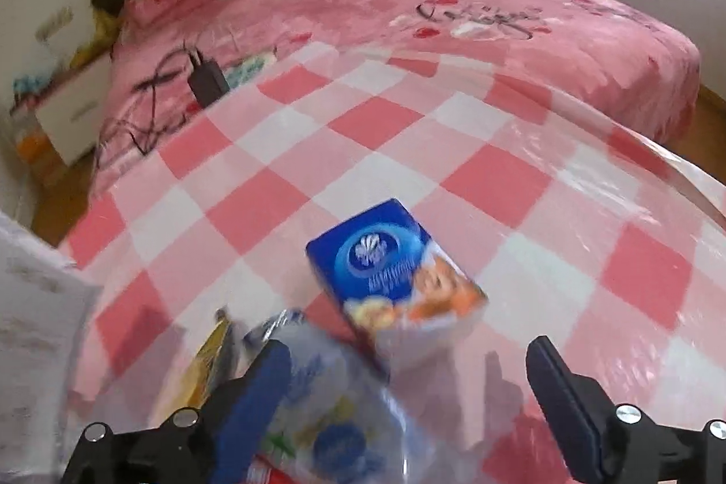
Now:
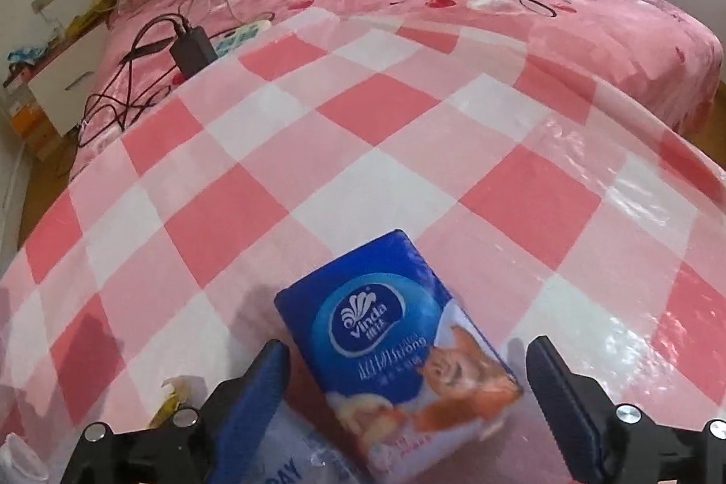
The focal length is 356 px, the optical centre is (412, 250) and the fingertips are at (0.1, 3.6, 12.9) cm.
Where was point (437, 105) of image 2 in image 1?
[422, 118]
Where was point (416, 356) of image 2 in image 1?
[408, 272]
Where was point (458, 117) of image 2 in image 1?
[439, 126]
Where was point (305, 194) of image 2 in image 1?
[323, 185]
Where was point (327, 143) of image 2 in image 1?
[337, 149]
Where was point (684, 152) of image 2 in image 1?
[630, 140]
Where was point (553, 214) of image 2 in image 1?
[513, 190]
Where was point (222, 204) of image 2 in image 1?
[256, 195]
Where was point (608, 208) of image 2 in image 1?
[560, 185]
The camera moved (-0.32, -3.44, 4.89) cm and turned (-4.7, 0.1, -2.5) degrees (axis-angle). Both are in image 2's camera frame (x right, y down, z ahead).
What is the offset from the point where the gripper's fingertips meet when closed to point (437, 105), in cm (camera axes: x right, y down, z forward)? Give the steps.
Same point in image 1: (422, 118)
Lens distortion: small
With the camera's turn undone = (422, 118) rotated by (4.7, -0.1, 2.5) degrees = (428, 84)
Disparity in y = 84 - 105 = -21 px
Pixels from centre = 84 - 250 = -166 px
Depth = (focal length * move down - pixels from centre * move ahead) / disparity = (356 * (-3.44) - (-166) * 4.89) / (-21) = (-1224.64 - (-811.74)) / (-21) = -412.9 / (-21) = 19.7 cm
Right of the camera: about 1.4 cm
Down from the camera: about -8.5 cm
From the fingertips = (right, down, depth) - fingertips = (1.4, -8.5, 19.7) - (0.1, 3.6, 12.9) = (1.3, -12.1, 6.8) cm
Between the fingers? no
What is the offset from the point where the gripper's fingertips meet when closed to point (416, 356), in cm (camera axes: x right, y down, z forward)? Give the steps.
Same point in image 1: (408, 272)
Lens distortion: small
With the camera's turn undone = (408, 272) rotated by (4.7, -0.1, 2.5) degrees = (407, 243)
Disparity in y = 243 - 356 = -113 px
Pixels from centre = 243 - 250 = -7 px
Depth = (focal length * move down - pixels from centre * move ahead) / disparity = (356 * (-3.44) - (-7) * 4.89) / (-113) = (-1224.64 - (-34.23)) / (-113) = -1190.41 / (-113) = 10.5 cm
Right of the camera = (x - centre x) * depth / focal length = (416 - 412) * 10.5 / 356 = 0.1 cm
Down from the camera = (y - centre y) * depth / focal length = (356 - 250) * 10.5 / 356 = 3.1 cm
From the fingertips = (right, down, depth) - fingertips = (0.1, 3.1, 10.5) - (0.1, 3.6, 12.9) = (0.0, -0.5, -2.4) cm
Between the fingers? maybe
